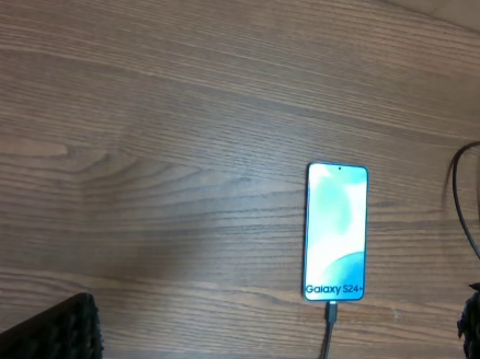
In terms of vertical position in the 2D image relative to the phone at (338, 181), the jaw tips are further down.
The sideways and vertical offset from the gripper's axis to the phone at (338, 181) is 7.8 centimeters to the right and 10.3 centimeters down.
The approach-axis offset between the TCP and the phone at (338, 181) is 30.6 centimeters.
